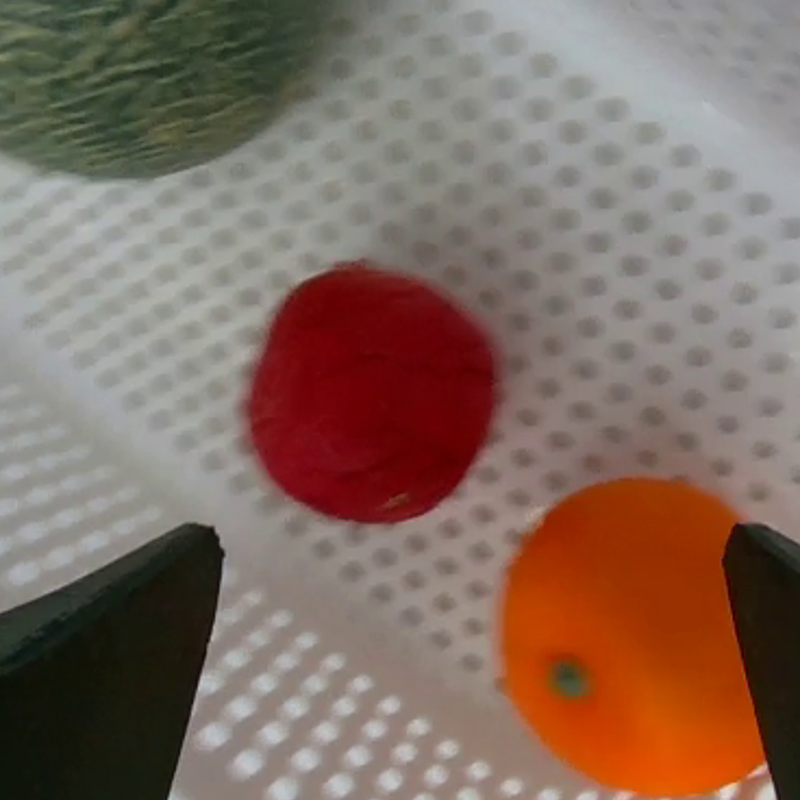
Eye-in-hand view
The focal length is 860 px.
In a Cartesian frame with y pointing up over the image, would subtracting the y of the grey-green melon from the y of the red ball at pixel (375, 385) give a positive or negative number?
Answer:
negative
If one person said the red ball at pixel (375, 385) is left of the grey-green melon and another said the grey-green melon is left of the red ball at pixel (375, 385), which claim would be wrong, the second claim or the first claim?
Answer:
the first claim
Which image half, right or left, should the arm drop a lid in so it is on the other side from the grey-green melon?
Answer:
right
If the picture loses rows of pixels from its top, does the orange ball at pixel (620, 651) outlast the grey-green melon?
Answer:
yes
